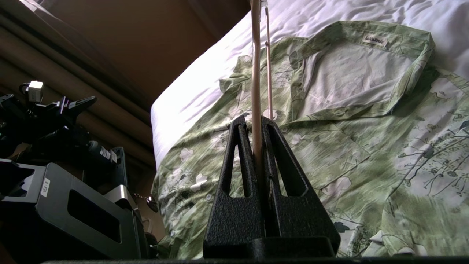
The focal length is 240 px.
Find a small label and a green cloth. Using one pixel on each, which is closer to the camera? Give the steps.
Small label: at (378, 40), depth: about 44.4 cm
Green cloth: at (372, 107), depth: about 39.7 cm
Comparison: 39.7 < 44.4
Closer to the camera: green cloth
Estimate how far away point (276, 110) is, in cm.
52.7
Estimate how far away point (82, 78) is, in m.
1.357
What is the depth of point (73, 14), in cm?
141.5
